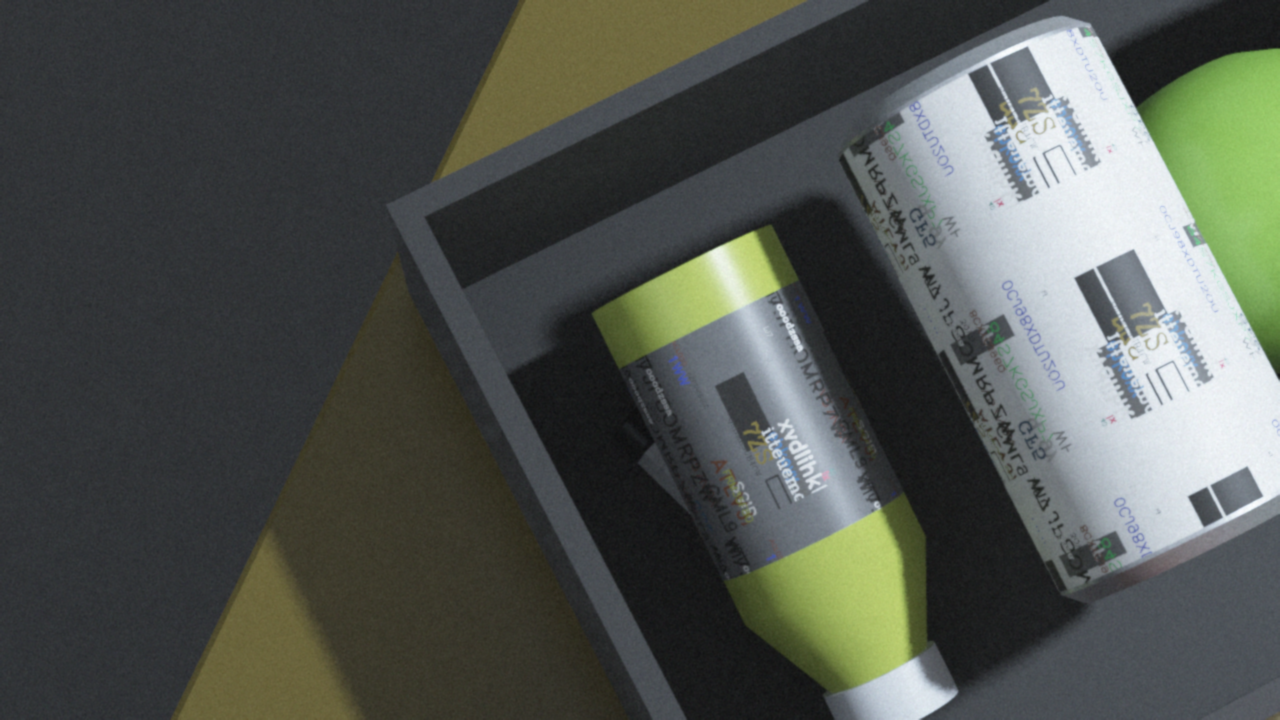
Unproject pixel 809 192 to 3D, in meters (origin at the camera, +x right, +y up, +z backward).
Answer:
(0.045, 0.044, -0.714)

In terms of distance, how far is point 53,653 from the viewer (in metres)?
1.38

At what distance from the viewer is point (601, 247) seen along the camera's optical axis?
2.327 feet

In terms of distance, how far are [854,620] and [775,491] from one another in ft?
0.12

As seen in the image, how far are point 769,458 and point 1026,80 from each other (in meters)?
0.11

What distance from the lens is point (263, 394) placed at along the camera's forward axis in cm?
141.7

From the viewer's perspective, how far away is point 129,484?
140.4cm

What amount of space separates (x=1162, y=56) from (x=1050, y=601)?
0.500ft

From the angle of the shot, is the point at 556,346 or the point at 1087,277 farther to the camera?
the point at 556,346

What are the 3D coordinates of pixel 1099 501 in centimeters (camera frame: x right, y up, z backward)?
(10.1, -3.1, -59.2)

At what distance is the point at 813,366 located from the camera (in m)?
0.64

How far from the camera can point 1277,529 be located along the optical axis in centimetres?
69.3

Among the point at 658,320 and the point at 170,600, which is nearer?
the point at 658,320

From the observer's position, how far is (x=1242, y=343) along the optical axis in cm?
60.1

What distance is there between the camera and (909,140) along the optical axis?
601mm

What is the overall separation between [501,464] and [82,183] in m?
0.81

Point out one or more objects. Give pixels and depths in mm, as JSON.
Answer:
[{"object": "bottle", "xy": [783, 474], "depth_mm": 631}]

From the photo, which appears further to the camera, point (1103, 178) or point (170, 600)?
point (170, 600)
